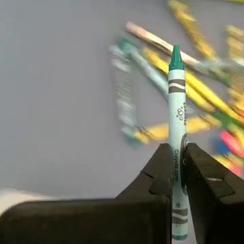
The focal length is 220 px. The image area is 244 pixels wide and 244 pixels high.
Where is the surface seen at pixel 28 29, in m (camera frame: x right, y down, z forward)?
(-0.075, -0.076, 0.195)

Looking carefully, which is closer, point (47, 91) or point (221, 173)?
point (221, 173)

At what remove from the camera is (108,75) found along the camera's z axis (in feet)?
0.660

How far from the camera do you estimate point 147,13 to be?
19.6 centimetres

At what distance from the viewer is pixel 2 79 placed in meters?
0.199

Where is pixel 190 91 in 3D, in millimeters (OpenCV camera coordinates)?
(63, -28, 200)

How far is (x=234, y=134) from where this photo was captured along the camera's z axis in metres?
0.207

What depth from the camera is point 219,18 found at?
19.8 centimetres

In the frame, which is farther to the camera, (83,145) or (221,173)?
(83,145)

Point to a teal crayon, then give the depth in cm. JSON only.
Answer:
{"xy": [176, 101], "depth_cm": 10.3}

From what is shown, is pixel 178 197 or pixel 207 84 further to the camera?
pixel 207 84

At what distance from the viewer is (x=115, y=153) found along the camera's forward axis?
21.1cm

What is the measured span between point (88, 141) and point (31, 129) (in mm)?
49

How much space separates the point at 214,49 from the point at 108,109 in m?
0.116

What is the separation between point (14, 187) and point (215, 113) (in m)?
0.195

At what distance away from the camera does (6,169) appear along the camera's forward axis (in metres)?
0.209

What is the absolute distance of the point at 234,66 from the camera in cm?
19.8

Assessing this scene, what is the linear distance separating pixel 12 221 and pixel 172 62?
92mm
